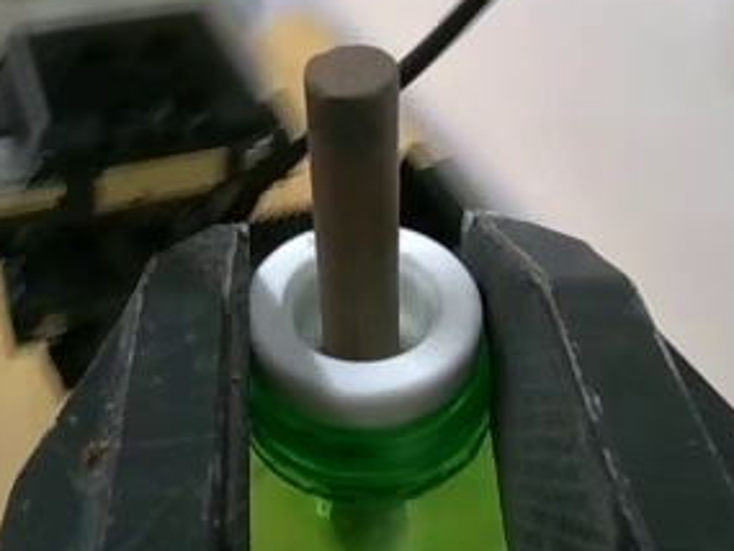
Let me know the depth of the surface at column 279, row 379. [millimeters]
89 millimeters

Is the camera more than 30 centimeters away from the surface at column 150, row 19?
No

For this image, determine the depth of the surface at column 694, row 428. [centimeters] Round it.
7 centimeters

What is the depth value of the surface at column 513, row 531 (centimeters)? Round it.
9 centimeters

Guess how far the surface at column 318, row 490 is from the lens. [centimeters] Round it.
9 centimeters

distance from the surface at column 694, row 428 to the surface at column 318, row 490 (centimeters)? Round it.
4 centimeters

